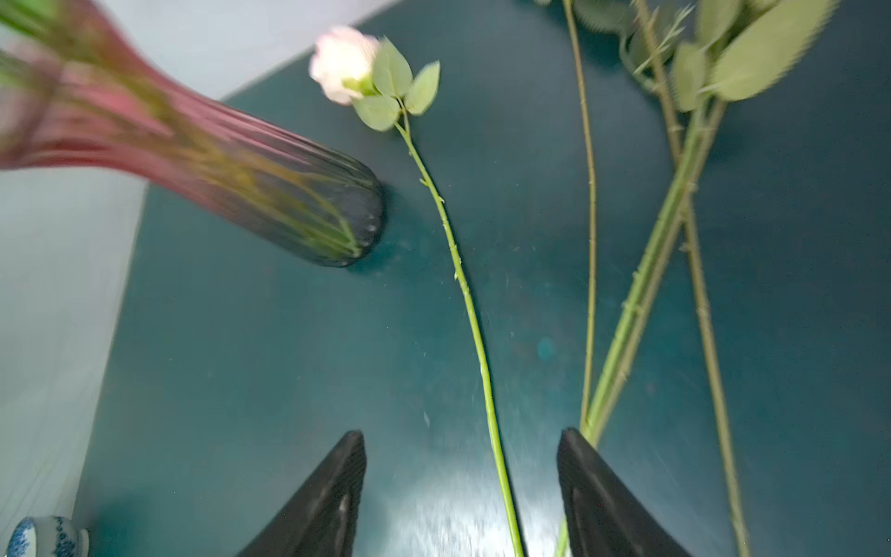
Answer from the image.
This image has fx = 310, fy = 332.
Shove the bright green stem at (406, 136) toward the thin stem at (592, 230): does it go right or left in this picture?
right
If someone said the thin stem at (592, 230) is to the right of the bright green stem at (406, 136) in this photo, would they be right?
yes
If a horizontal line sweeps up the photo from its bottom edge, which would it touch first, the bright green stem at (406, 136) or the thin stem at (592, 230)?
the thin stem
